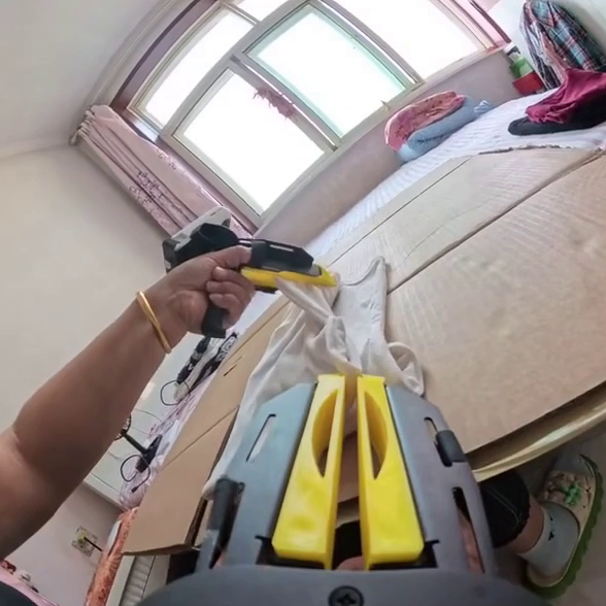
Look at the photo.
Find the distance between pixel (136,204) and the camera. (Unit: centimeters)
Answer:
~330.2cm
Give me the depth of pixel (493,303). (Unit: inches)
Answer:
~9.6in
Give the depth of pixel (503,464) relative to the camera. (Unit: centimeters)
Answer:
~12.5cm
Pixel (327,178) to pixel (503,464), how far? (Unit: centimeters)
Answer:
~308.3cm
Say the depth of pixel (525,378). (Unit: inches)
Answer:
~6.2in
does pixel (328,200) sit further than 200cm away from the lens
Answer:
yes
